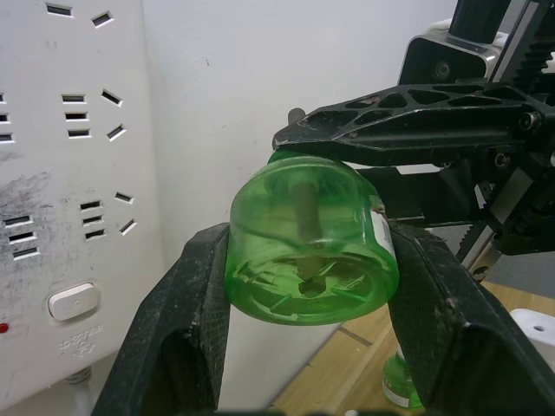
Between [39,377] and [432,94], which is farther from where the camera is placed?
[39,377]

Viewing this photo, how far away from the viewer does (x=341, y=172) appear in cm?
8.3

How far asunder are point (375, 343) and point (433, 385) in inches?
14.81

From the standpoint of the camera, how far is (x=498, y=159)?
10.5 cm

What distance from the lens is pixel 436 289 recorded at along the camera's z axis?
6.4 centimetres

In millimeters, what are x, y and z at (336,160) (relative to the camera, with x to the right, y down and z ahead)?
(17, -11, 89)

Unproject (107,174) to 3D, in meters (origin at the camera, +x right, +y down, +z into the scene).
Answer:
(-0.073, -0.013, 0.151)

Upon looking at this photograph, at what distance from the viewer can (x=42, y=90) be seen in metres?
0.126

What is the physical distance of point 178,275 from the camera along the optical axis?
0.072 meters

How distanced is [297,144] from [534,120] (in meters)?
0.062

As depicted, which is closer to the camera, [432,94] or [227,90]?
[432,94]

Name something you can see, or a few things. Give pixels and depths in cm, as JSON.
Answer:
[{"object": "heater", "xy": [537, 328], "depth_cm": 35.8}]

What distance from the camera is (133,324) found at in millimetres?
62

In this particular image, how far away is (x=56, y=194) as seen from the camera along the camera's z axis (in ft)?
0.449

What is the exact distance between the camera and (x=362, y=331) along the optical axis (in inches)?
16.74

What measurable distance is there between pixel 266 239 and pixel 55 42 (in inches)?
4.58

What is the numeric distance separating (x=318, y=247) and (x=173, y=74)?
171 mm
